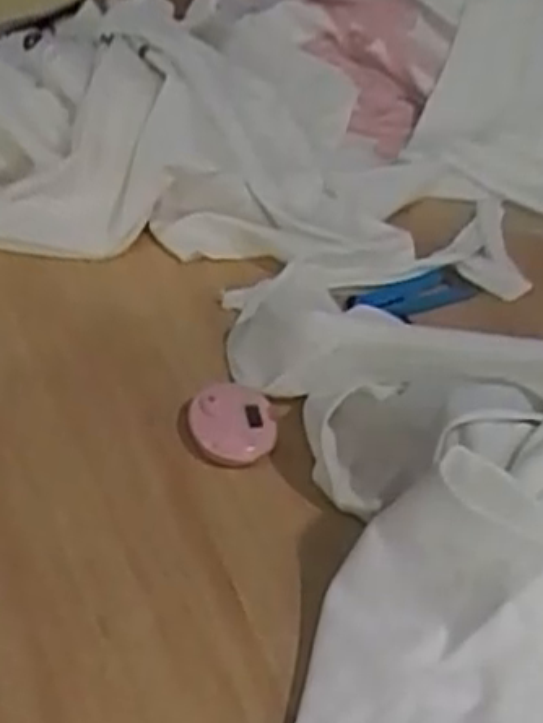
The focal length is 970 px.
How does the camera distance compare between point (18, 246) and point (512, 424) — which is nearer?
point (512, 424)

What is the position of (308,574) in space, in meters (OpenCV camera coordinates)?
(0.019, 0.111, 0.495)

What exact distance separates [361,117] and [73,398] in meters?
0.374

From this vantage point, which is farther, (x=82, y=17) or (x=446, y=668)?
(x=82, y=17)

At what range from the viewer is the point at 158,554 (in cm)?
50.1

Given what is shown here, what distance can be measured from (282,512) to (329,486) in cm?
3.3

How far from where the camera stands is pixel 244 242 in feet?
2.293

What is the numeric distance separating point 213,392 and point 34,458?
0.367 ft

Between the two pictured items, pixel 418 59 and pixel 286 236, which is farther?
pixel 418 59

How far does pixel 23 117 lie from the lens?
0.714 m

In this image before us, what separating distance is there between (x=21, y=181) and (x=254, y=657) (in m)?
0.398

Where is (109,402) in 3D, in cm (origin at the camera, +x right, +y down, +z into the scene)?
(-9.7, 2.5, 58.5)

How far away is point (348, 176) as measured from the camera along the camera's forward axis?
0.759 meters

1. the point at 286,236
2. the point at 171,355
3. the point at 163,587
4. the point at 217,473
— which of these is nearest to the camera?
the point at 163,587

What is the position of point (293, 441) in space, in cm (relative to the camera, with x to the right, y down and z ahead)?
(1.3, 4.8, 57.8)

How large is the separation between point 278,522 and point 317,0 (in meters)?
0.519

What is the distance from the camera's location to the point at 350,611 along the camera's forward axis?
18.11 inches

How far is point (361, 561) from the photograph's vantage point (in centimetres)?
46.8

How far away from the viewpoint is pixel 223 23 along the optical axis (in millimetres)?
894

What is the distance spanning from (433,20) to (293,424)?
42.2 cm

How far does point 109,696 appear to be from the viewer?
440 millimetres

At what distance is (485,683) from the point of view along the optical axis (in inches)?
17.14

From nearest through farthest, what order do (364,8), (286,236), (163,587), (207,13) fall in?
1. (163,587)
2. (286,236)
3. (364,8)
4. (207,13)
